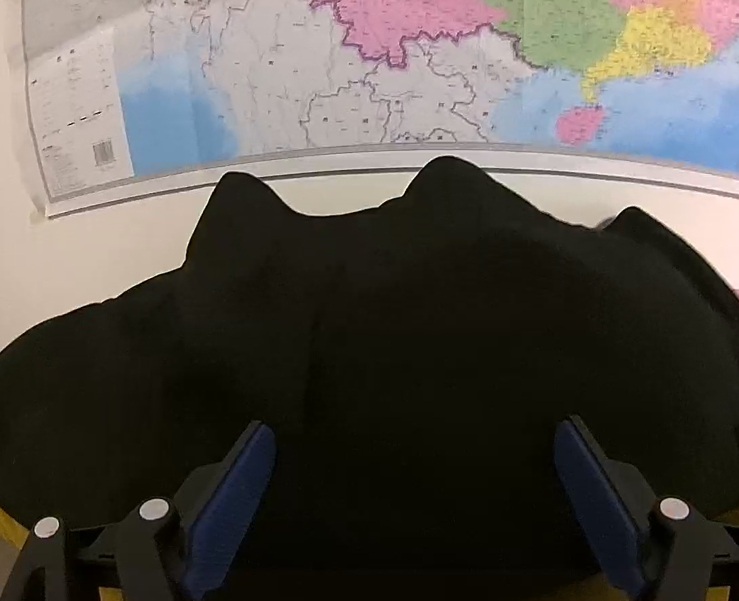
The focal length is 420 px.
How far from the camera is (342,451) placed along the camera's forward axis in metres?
0.123

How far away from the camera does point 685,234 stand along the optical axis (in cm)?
27.6

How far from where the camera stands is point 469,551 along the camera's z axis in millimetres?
101

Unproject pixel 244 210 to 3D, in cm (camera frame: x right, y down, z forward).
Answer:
(-7.2, -5.1, 22.6)

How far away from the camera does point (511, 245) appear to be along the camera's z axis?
0.158 meters

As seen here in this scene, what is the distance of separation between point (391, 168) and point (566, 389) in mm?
217

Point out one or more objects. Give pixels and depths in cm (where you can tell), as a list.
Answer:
- glossy wall map [452, 3]: 22.1 cm
- black garment [384, 362]

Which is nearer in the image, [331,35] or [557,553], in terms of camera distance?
[557,553]

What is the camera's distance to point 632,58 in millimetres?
214

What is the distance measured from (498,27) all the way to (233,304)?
23.7cm

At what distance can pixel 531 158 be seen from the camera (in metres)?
0.272

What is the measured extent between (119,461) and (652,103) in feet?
1.246

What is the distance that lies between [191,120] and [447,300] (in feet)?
0.858

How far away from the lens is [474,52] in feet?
0.780

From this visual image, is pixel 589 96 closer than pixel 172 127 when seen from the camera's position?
Yes

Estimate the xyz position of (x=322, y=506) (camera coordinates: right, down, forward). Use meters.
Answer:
(-0.015, 0.061, 0.114)

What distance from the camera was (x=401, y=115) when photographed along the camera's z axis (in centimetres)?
27.1
